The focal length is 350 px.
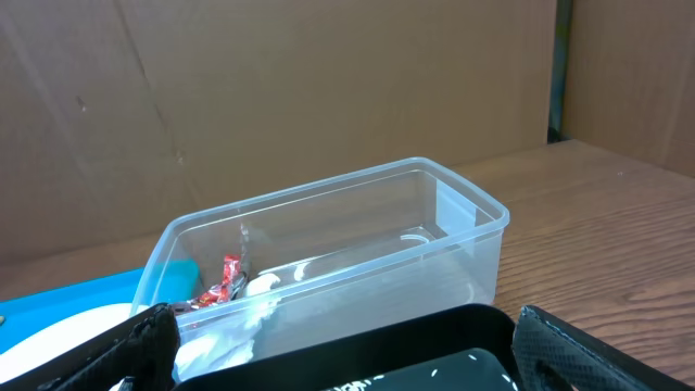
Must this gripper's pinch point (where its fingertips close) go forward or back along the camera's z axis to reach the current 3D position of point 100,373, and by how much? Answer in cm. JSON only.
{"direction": "back", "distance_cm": 2.9}

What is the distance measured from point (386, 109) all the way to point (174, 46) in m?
0.34

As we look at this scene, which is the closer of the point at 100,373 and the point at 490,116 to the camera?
the point at 100,373

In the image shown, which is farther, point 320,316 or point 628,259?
point 628,259

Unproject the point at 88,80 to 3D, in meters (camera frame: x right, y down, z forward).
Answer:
(-0.368, -0.163, 0.501)

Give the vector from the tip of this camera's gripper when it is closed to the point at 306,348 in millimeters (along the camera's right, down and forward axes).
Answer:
(-29, 84, 175)

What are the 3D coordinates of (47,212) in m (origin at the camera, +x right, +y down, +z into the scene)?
(-0.483, 0.030, 0.567)

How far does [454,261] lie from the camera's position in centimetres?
29.1

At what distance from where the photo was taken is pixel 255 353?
0.28 meters

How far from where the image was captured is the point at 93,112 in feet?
1.70

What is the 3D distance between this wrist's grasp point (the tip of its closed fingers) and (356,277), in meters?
0.18

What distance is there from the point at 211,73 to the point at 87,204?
0.30m

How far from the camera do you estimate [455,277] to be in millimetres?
300

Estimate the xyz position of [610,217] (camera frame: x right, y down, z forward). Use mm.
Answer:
(329, 29, 430)

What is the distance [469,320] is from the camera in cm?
28.2

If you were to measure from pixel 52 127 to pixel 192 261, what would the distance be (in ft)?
1.08

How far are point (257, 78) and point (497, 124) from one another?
42.9cm

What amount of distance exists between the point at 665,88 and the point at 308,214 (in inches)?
20.83

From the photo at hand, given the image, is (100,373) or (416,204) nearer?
(100,373)

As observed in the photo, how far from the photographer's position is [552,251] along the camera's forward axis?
1.286 ft

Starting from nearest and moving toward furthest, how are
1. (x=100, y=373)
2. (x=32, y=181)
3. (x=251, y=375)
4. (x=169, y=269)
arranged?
(x=100, y=373)
(x=251, y=375)
(x=169, y=269)
(x=32, y=181)

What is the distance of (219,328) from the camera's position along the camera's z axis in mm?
262

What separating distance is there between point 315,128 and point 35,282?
48.6 centimetres

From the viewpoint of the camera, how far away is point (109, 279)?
0.47 metres

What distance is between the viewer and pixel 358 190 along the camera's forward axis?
440 millimetres

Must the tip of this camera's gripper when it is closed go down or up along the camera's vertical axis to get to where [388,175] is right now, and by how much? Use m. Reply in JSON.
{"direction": "up", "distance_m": 0.058}

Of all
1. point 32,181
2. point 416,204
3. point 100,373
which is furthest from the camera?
point 32,181
